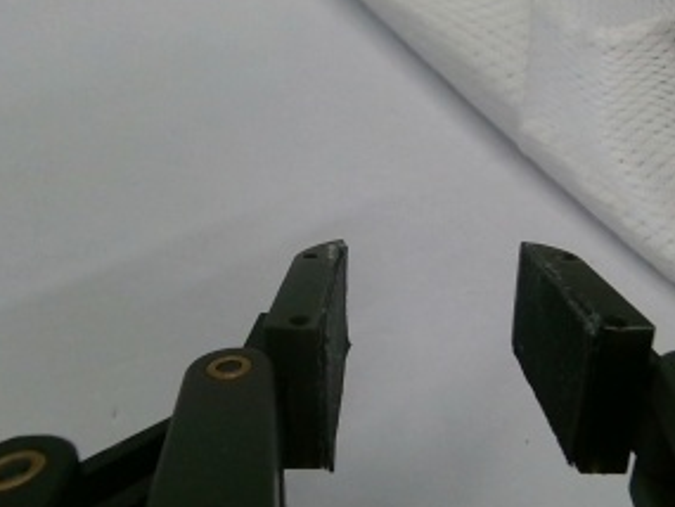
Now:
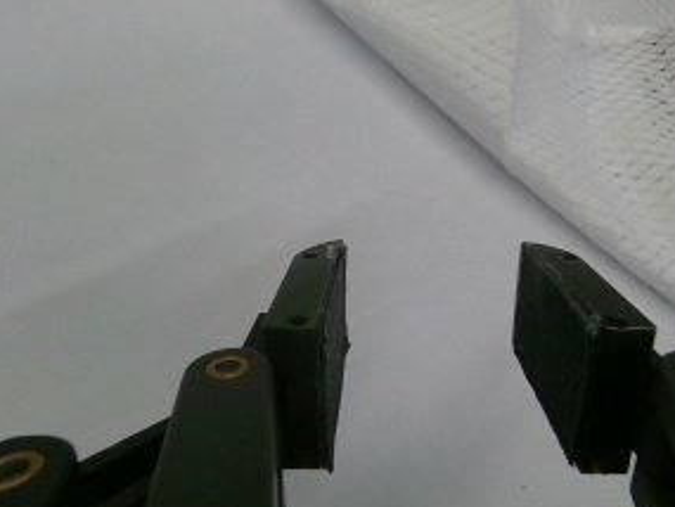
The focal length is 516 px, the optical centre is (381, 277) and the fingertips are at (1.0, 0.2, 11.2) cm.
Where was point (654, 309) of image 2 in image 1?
[652, 286]
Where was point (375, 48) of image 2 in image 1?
[396, 28]
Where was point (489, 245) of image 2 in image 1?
[493, 236]
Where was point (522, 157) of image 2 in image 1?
[534, 139]
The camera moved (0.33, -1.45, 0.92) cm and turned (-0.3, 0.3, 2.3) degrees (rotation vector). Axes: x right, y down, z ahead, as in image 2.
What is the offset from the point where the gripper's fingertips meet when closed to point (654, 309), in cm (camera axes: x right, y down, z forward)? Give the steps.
Match in image 1: (652, 286)
Lens distortion: small
Without the rotation = (652, 286) rotated by (0.3, -0.3, -2.3) degrees = (649, 272)
Parallax in y = 272 − 309 = -37 px
Pixels from centre = 272 − 277 = -5 px
Depth = (focal length × move down − pixels from centre × move ahead) ÷ parallax = (516 × (-1.45) − (-5) × 0.92) ÷ (-37) = (-748.2 − (-4.6)) ÷ (-37) = -743.6 ÷ (-37) = 20.1 cm
Right of the camera = (x − centre x) × depth ÷ focal length = (654 − 381) × 20.1 ÷ 516 = 10.6 cm
Down from the camera = (y − centre y) × depth ÷ focal length = (309 − 277) × 20.1 ÷ 516 = 1.2 cm
Offset = (right, down, depth) − fingertips = (10.6, 1.2, 20.1) − (1.0, 0.2, 11.2) = (9.6, 1.0, 8.9) cm
Is that point where the fingertips would close? no
